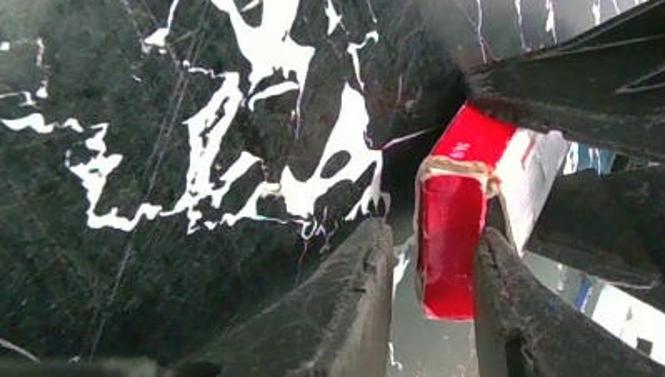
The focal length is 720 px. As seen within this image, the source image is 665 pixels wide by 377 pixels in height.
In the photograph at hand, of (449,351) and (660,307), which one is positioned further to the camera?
(449,351)

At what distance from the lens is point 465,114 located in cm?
16.8

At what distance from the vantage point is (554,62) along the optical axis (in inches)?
6.69

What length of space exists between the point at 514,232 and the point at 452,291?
0.020 m

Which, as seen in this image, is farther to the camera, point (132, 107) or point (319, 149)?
point (319, 149)

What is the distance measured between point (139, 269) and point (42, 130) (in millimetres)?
26

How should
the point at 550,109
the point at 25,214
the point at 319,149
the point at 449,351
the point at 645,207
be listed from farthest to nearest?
the point at 449,351 > the point at 645,207 > the point at 550,109 > the point at 319,149 > the point at 25,214

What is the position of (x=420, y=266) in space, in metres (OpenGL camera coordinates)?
(0.020, -0.017, -0.156)

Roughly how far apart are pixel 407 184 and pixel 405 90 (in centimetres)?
2.5

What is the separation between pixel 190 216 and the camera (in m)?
0.110

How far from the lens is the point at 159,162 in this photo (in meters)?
0.101

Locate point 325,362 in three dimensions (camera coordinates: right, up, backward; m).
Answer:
(0.000, -0.019, -0.079)

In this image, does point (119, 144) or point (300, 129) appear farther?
point (300, 129)

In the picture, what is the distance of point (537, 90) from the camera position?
16.2 cm

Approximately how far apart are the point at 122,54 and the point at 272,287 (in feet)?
0.184

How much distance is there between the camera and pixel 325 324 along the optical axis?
0.092 metres

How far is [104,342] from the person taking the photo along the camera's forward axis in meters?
0.102

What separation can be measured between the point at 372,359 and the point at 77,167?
5.8 centimetres

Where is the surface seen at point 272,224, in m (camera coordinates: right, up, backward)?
(-0.010, -0.006, -0.127)

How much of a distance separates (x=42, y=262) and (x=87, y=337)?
14mm

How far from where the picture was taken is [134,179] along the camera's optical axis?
0.098 metres

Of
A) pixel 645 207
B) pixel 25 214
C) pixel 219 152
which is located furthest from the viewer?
pixel 645 207

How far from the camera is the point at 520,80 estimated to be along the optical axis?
6.59 inches
